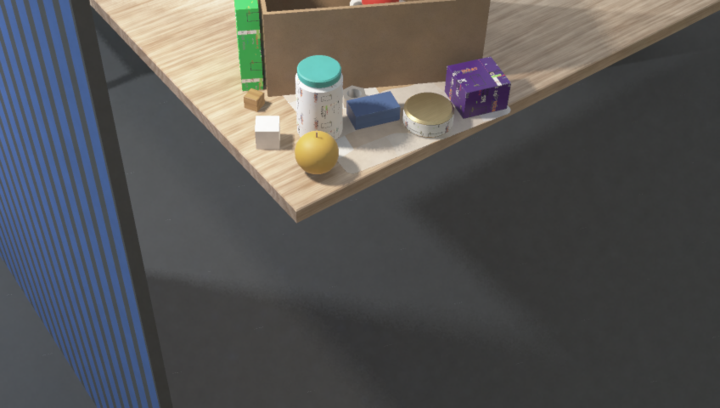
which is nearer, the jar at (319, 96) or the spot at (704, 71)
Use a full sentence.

Of the jar at (319, 96) and the spot at (704, 71), the camera is closer to the jar at (319, 96).

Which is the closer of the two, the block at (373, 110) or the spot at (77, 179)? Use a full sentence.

Of the block at (373, 110) and the spot at (77, 179), nearest the camera position is the spot at (77, 179).

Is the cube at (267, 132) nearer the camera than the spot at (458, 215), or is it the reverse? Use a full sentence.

Of the cube at (267, 132) and the spot at (458, 215), the lower depth value goes to the cube at (267, 132).

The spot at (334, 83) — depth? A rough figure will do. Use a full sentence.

In this image, the depth of the spot at (334, 83) is roughly 1.5 m.

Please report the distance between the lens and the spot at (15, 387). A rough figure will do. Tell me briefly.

The spot at (15, 387) is at a depth of 2.2 m.

